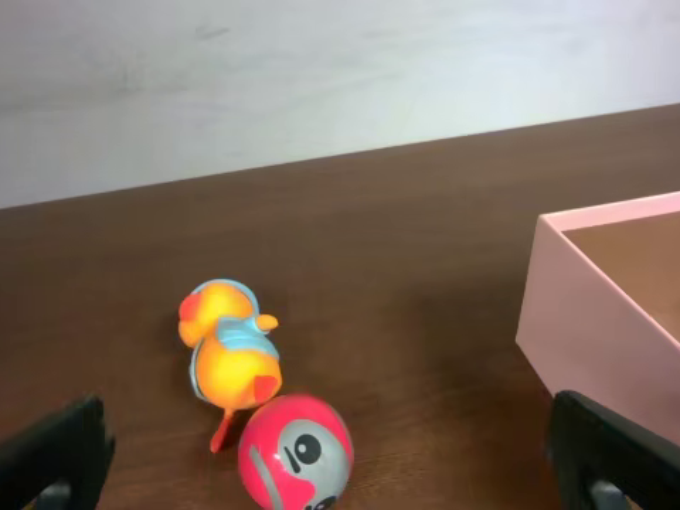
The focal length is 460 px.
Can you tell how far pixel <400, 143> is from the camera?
0.639 m or so.

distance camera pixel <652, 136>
Depth: 0.579 m.

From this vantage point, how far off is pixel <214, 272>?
0.423 m or so.

